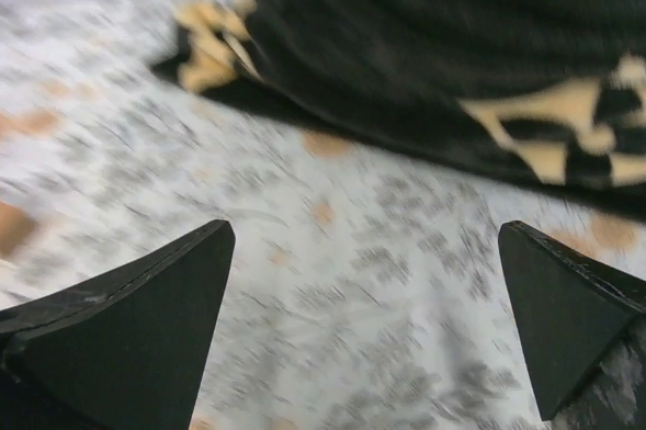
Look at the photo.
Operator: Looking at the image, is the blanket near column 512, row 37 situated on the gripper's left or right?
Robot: right
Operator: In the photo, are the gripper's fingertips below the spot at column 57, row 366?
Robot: no
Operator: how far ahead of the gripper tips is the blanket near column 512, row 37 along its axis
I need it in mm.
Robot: ~140 mm
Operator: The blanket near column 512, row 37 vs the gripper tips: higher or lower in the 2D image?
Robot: higher
